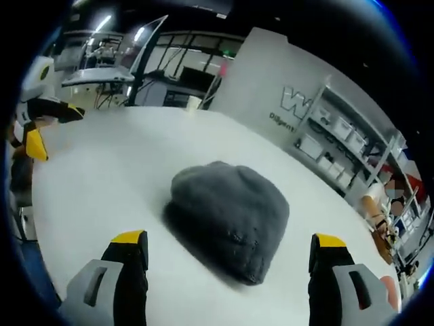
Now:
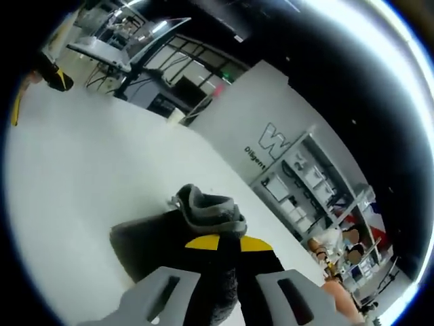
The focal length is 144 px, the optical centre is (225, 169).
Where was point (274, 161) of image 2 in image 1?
[300, 121]
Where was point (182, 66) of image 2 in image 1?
[179, 58]
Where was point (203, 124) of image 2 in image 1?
[221, 103]
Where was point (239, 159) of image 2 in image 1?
[267, 127]
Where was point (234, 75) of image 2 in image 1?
[234, 49]
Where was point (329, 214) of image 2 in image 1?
[366, 165]
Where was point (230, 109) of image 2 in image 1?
[242, 82]
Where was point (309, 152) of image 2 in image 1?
[331, 105]
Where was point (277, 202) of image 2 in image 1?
[314, 161]
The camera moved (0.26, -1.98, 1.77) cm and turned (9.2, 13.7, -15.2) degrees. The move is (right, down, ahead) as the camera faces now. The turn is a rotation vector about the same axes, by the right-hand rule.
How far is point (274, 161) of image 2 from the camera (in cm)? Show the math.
Match in image 1: (300, 121)
Lens distortion: too large to triangulate
Depth by eye ~ 259.0 cm
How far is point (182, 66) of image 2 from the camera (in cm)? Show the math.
Match in image 1: (179, 58)
Lens distortion: too large to triangulate
Depth by eye ~ 328.3 cm
